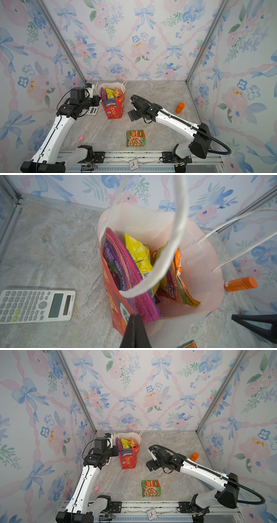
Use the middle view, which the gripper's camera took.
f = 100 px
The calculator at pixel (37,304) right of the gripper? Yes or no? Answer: No.
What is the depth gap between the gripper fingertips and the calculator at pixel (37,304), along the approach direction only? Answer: 5 in.
